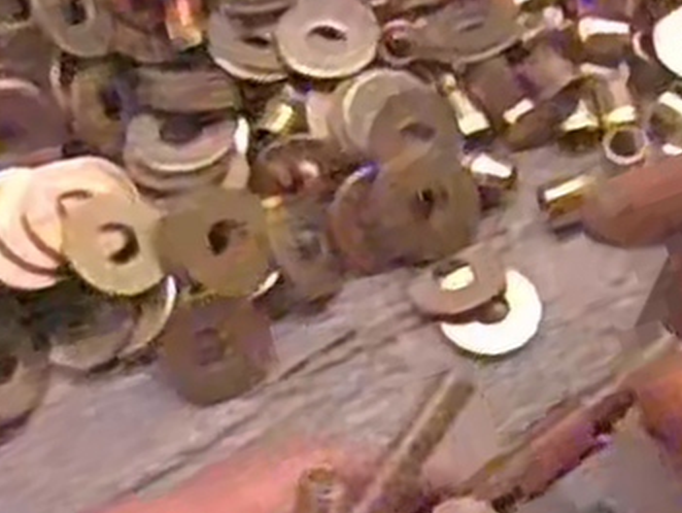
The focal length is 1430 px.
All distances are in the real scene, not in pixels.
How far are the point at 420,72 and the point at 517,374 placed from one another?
6.9 centimetres

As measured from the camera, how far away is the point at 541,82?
0.996ft

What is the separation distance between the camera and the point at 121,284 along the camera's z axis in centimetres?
27.7

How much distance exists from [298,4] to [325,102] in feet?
0.082

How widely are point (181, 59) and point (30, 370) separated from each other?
7.0cm

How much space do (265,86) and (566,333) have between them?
81mm

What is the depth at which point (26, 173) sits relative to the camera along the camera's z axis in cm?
27.9

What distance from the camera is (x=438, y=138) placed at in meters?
0.294

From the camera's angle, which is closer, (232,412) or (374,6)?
(232,412)

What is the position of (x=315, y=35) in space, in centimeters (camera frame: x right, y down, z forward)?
(-0.5, -4.7, 30.5)

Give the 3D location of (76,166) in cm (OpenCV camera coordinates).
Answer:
(-5.1, -1.8, 28.3)

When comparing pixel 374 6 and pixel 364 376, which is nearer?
pixel 364 376

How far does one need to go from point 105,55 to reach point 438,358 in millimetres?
91

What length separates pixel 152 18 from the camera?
0.298 metres

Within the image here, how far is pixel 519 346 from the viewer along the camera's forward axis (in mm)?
285

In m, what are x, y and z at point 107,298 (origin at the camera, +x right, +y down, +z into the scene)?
(-0.044, 0.008, 0.275)

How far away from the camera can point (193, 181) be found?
28.8 centimetres

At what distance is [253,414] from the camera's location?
279 millimetres

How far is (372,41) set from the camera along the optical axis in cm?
30.6

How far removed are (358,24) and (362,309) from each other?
64 millimetres
